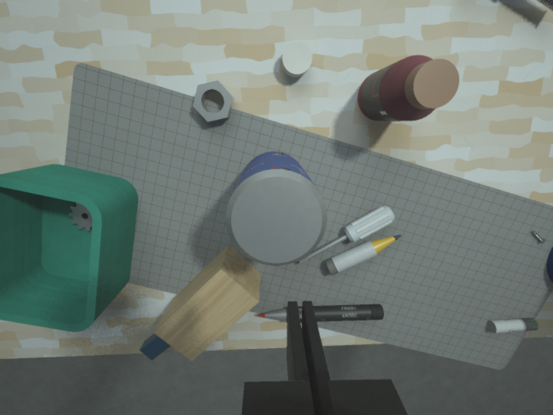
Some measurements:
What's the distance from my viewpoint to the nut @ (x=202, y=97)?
Approximately 26.8 cm
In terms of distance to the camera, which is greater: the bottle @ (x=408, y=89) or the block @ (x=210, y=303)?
The block
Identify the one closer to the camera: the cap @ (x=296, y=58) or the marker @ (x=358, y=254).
The cap
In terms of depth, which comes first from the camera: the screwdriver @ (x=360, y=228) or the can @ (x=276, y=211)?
The can
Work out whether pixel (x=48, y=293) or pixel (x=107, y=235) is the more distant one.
Pixel (x=48, y=293)
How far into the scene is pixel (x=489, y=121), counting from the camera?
Approximately 29.6 cm
